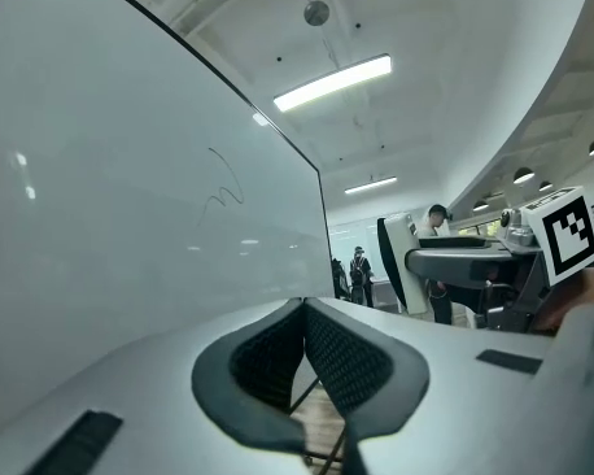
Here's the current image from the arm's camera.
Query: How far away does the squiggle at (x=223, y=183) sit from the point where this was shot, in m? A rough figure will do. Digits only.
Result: 0.41
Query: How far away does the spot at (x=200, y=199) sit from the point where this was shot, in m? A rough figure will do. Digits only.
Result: 0.35
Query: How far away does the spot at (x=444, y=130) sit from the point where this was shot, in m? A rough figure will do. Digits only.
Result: 3.15
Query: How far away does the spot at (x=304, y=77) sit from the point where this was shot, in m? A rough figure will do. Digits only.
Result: 2.12
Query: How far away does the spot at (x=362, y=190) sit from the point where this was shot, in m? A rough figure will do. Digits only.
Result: 5.45
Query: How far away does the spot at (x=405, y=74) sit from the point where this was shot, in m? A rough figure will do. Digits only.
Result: 2.08
